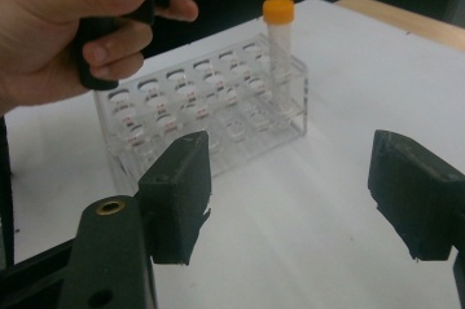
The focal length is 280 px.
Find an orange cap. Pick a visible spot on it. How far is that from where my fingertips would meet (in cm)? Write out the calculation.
Where the fingertips would meet: pixel (292, 170), depth ≈ 11.2 cm
Orange cap: pixel (283, 18), depth ≈ 18.4 cm
Forward = object depth − fingertip depth = 18.4 − 11.2 = 7.2 cm
Right of the fingertips ≈ -0.1 cm
Down from the fingertips ≈ -9.5 cm
Straight-line distance = √(forward² + right² + down²) = √(7.2² + (-0.1)² + (-9.5)²) = 11.9 cm
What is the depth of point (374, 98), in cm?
29.8
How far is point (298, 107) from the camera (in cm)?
24.2
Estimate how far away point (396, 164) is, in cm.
8.6
